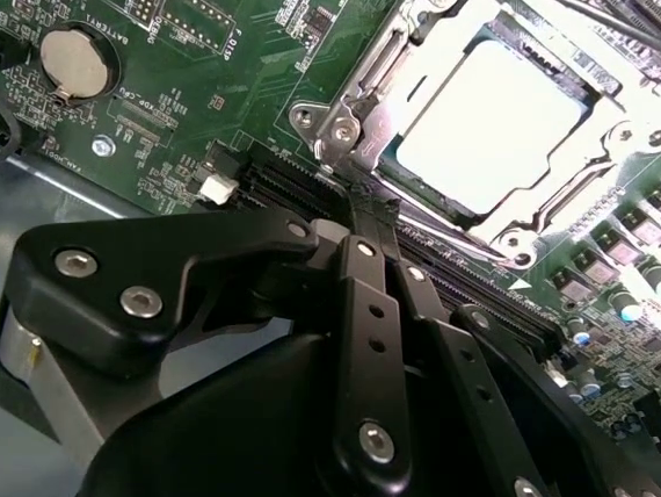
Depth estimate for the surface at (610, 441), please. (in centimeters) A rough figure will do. 9cm
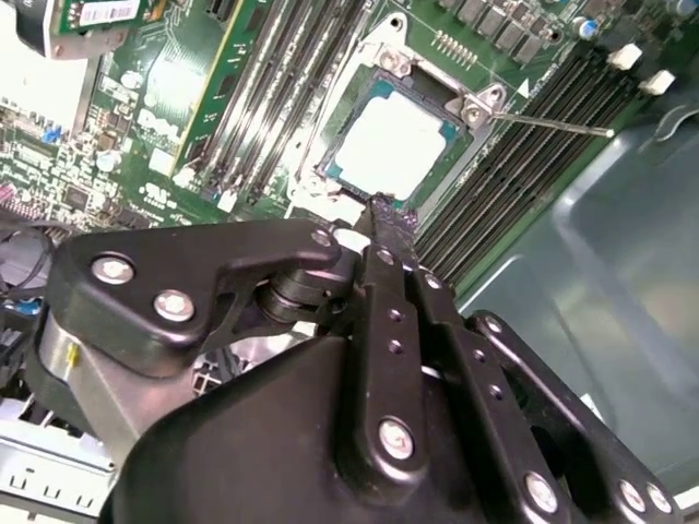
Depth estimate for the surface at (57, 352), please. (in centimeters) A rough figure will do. 7cm
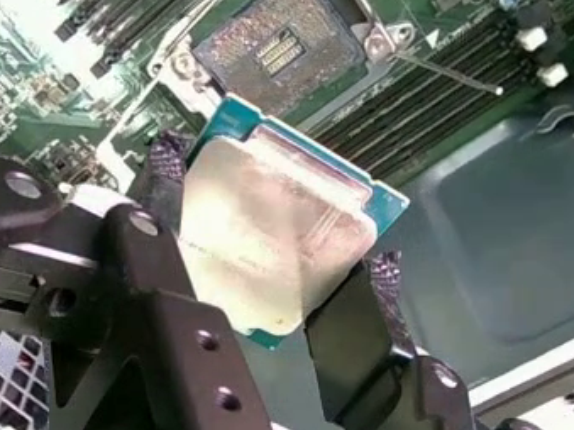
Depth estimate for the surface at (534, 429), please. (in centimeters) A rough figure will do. 12cm
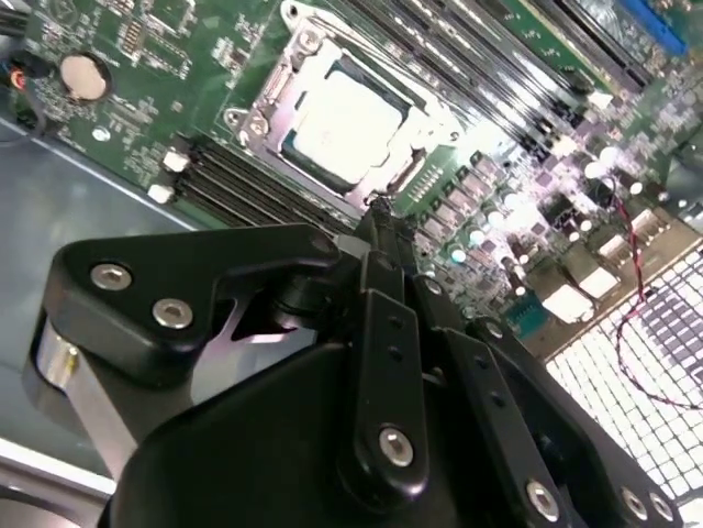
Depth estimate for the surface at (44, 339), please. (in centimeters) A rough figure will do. 7cm
